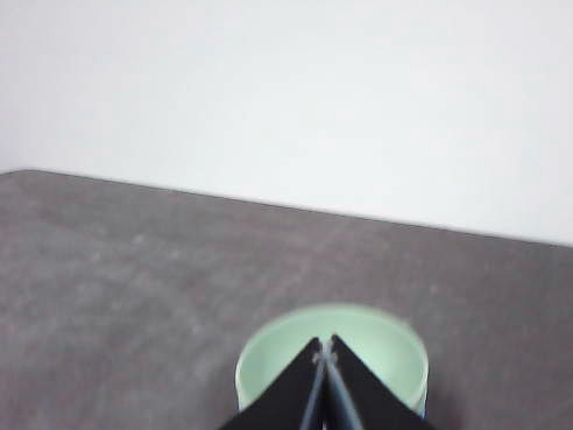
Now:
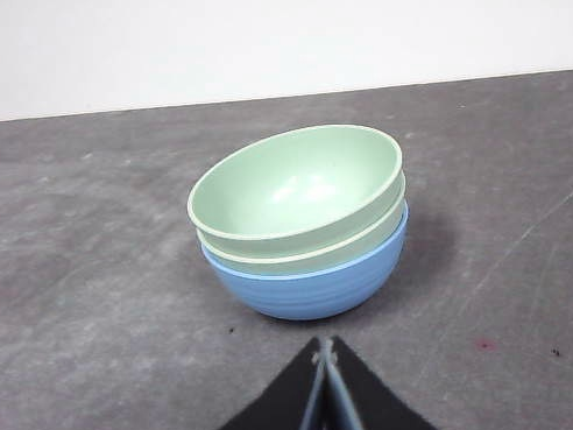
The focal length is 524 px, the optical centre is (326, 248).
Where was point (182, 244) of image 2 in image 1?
[214, 368]
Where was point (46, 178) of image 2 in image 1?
[98, 256]
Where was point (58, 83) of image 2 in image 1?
[123, 154]
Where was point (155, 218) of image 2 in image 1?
[193, 331]
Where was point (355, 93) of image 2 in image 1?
[390, 224]
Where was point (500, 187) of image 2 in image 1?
[509, 374]
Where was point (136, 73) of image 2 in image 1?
[196, 163]
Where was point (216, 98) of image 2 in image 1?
[262, 199]
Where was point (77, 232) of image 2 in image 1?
[121, 329]
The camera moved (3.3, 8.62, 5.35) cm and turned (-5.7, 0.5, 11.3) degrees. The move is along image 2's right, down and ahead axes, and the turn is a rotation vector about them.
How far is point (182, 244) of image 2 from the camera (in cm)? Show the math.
Same point in image 1: (214, 368)
Lens distortion: small
Without the rotation = (214, 368) rotated by (5.7, -0.5, -11.3) degrees = (232, 334)
Shift in y = 334 - 244 = 90 px
Pixels from centre = 334 - 248 = 86 px
Depth = (focal length × move down - pixels from centre × move ahead) / shift = (524 × 8.62 - 86 × 5.35) / 90 = (4516.88 - 460.1) / 90 = 4056.78 / 90 = 45.1 cm
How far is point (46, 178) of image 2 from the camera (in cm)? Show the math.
Same point in image 1: (98, 256)
Lens distortion: small
Without the rotation = (98, 256) rotated by (5.7, -0.5, -11.3) degrees = (94, 249)
Shift in y = 249 - 178 = 71 px
Pixels from centre = 249 - 248 = 1 px
Depth = (focal length × move down - pixels from centre × move ahead) / shift = (524 × 8.62 - 1 × 5.35) / 71 = (4516.88 - 5.35) / 71 = 4511.53 / 71 = 63.5 cm
